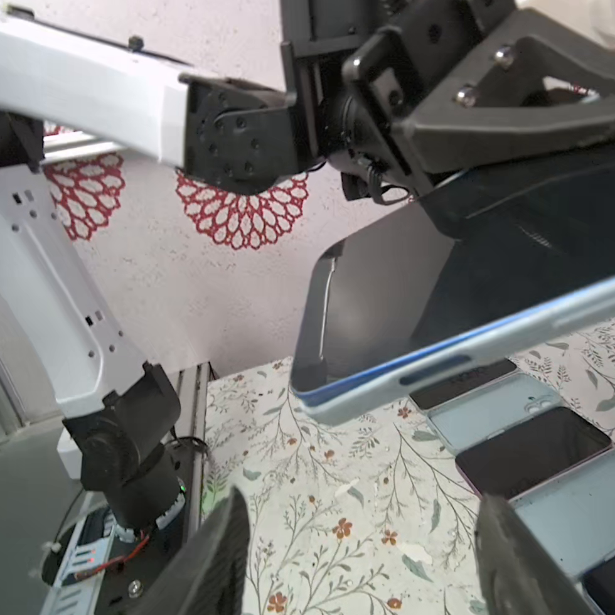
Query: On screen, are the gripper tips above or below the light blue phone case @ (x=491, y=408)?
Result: below
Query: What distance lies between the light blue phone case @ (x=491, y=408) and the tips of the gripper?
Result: 44.8 cm
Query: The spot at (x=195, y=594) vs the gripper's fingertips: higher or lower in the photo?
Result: lower
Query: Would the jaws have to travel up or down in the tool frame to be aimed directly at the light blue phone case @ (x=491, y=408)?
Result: down
